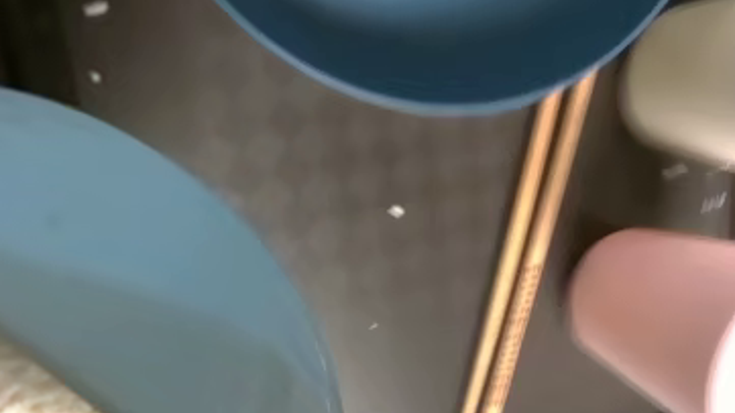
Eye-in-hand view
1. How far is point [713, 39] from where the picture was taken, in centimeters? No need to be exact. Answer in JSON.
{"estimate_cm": 24}
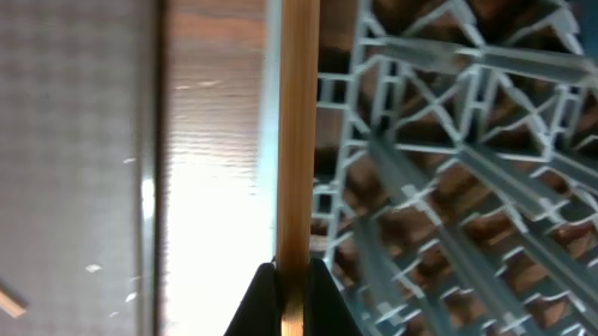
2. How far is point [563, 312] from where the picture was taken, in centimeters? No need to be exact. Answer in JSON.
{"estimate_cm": 27}
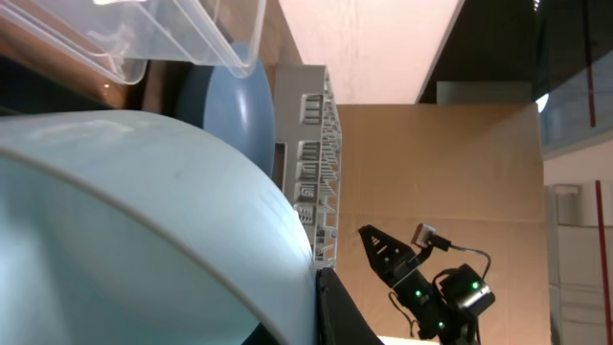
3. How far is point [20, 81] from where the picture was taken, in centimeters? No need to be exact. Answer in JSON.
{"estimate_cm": 14}
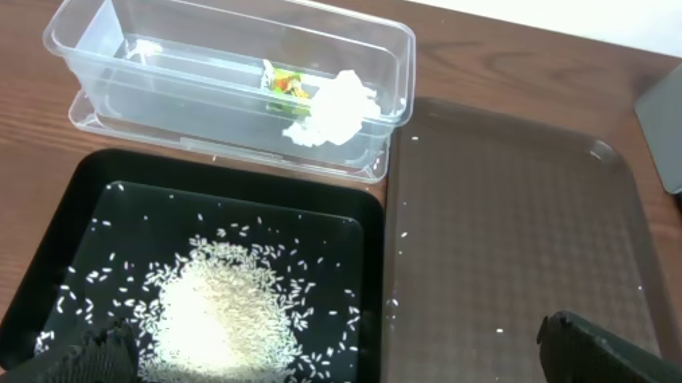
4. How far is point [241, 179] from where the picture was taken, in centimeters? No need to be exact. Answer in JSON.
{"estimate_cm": 40}
